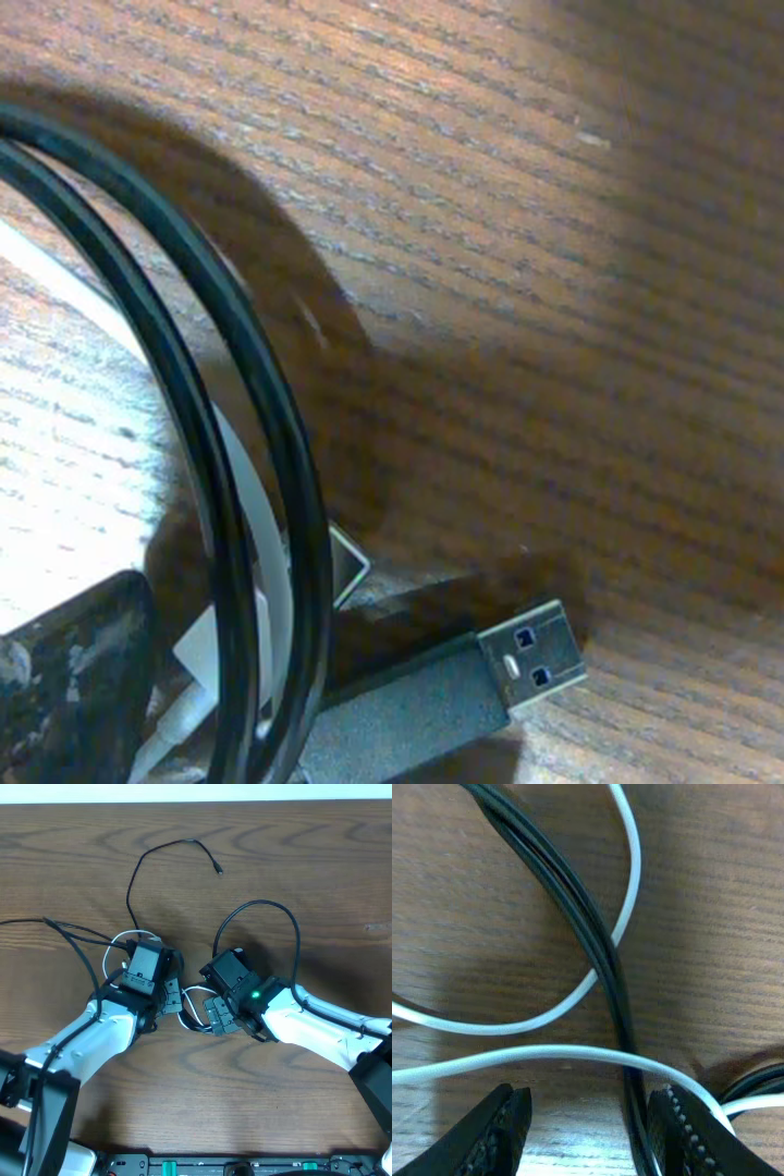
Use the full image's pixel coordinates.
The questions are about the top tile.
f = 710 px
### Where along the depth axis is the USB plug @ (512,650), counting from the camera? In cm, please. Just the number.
9.4

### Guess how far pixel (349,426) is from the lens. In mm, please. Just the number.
96

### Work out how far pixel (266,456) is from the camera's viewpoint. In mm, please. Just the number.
98

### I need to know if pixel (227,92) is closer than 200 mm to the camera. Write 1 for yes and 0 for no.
1

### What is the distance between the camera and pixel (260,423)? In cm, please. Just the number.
9.1

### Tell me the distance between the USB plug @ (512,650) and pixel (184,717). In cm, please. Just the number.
4.7

